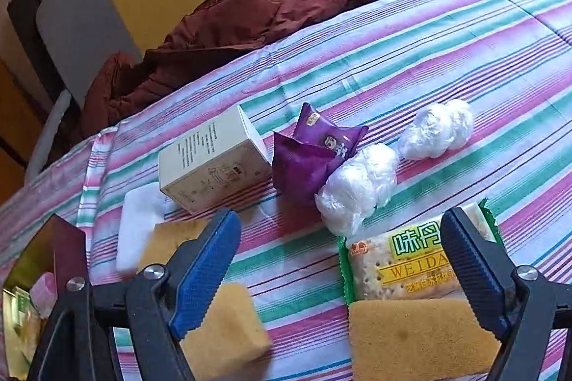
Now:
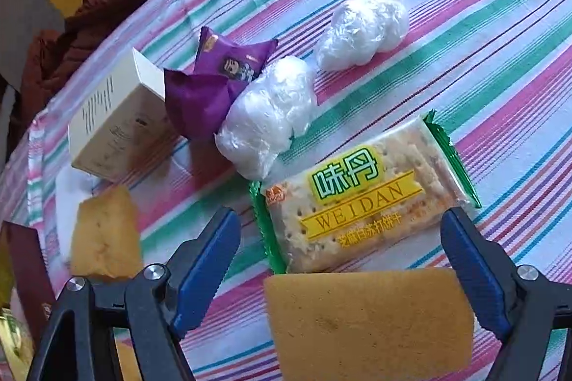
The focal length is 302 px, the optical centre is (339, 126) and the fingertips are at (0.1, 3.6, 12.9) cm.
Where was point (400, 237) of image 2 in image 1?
[451, 288]
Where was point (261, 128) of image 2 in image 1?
[357, 196]
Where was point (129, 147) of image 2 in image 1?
[218, 188]
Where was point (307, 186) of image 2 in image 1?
[387, 244]
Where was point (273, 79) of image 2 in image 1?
[370, 160]
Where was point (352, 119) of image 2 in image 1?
[422, 199]
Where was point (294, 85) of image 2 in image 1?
[386, 167]
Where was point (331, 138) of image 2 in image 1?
[404, 211]
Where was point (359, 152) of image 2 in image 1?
[429, 223]
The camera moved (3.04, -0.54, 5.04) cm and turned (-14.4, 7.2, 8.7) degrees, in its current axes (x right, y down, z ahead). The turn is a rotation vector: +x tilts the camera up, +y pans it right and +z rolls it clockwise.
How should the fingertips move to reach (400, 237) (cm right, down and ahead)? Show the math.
Match in image 1: (451, 288)
Lens distortion: too large to triangulate
Depth by eye: about 13.5 cm
Right of the camera: about 2.9 cm
Down from the camera: about 5.3 cm
From the fingertips = (right, down, depth) - fingertips = (2.9, 5.3, 13.5) - (0.1, 3.6, 12.9) = (2.8, 1.7, 0.6) cm
If I closed now, would that point be between the fingertips? maybe
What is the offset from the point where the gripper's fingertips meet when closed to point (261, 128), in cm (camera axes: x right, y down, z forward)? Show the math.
Match in image 1: (357, 196)
Lens distortion: small
Without the rotation = (357, 196) rotated by (14.4, -7.2, -8.7) degrees = (323, 118)
Shift in x = 323 - 261 = 62 px
Pixels from centre = 323 - 339 = -16 px
Depth = (focal length * move right - pixels from centre * move ahead) / shift = (302 * 3.04 - (-16) * 5.04) / 62 = (918.08 - (-80.64)) / 62 = 998.72 / 62 = 16.1 cm
Right of the camera = (x - centre x) * depth / focal length = (261 - 339) * 16.1 / 302 = -4.2 cm
Down from the camera = (y - centre y) * depth / focal length = (128 - 126) * 16.1 / 302 = 0.1 cm
From the fingertips = (right, down, depth) - fingertips = (-4.2, 0.1, 16.1) - (0.1, 3.6, 12.9) = (-4.3, -3.5, 3.2) cm
If I closed now, would that point be between the fingertips? no
